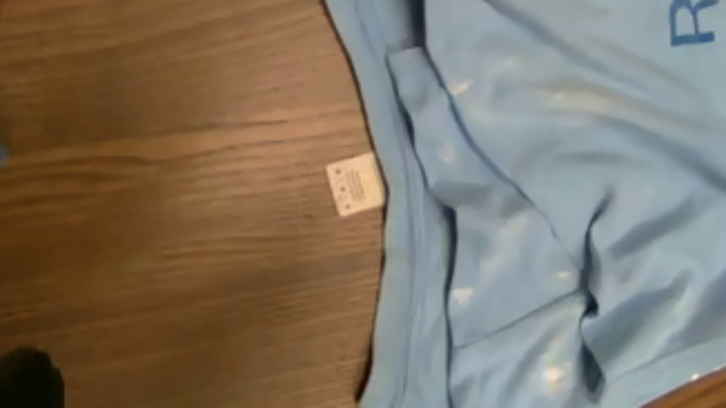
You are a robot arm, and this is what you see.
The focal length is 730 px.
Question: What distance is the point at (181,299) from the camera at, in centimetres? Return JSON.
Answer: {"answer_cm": 34.2}

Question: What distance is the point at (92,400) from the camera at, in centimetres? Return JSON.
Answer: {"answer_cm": 33.8}

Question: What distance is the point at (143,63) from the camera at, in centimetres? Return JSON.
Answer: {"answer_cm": 33.1}

